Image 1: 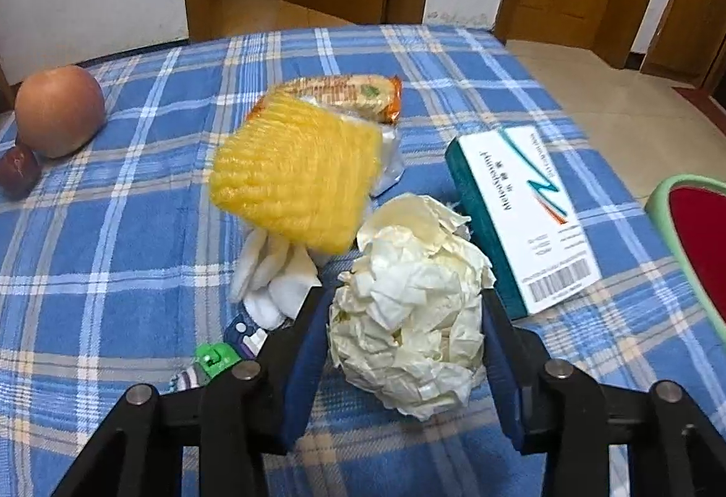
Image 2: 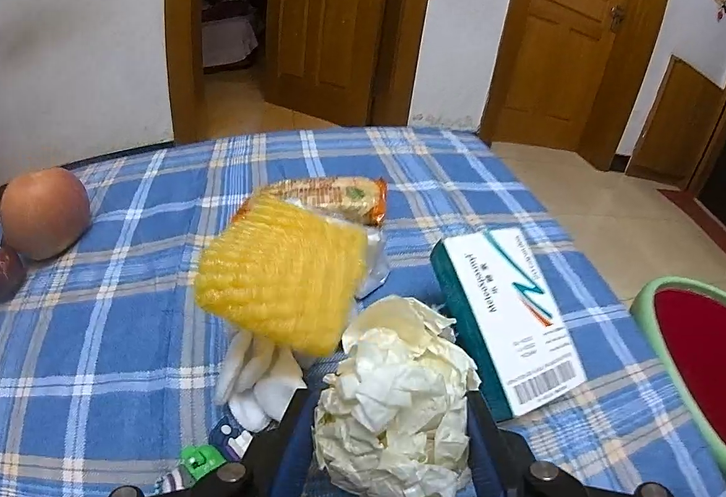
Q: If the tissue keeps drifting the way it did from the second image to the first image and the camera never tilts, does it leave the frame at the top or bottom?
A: top
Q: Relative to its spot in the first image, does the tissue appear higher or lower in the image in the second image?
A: lower
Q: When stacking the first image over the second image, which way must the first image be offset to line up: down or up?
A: down
